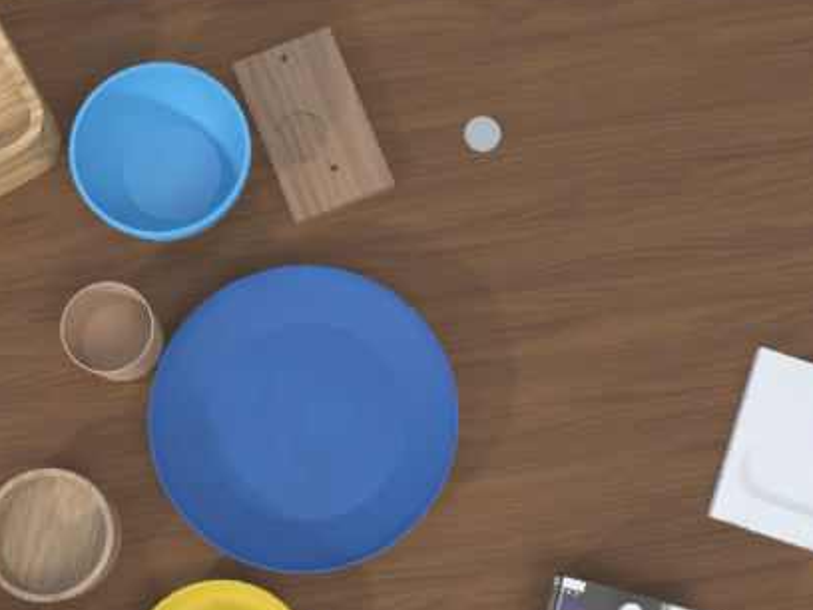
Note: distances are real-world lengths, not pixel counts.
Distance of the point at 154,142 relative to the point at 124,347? 0.14 m
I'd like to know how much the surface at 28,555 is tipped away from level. 0°
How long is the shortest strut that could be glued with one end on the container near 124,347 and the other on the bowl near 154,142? 0.03 m
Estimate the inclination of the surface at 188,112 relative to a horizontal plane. 54°
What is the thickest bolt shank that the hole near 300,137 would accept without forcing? 0.04 m
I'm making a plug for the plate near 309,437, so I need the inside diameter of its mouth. 0.19 m
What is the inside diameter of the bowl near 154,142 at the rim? 0.11 m
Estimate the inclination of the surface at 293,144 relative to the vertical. 89°
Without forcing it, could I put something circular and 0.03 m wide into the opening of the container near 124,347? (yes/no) yes
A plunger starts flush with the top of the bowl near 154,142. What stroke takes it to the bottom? 0.05 m
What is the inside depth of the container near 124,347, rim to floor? 0.05 m
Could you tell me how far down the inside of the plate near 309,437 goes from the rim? 0.02 m
